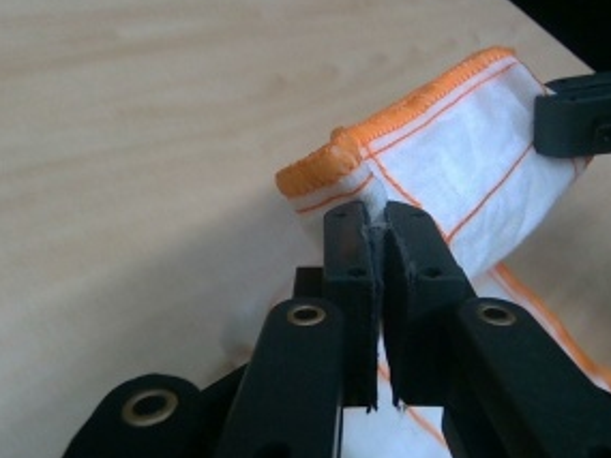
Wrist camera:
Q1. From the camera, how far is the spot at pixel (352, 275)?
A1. 81 millimeters.

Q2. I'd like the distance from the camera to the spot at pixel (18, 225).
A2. 181 millimeters.

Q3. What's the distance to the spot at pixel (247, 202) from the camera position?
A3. 216 millimeters.

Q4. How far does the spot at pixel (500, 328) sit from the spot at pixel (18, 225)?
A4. 180 millimeters.

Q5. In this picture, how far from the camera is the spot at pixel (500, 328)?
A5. 67 millimeters.

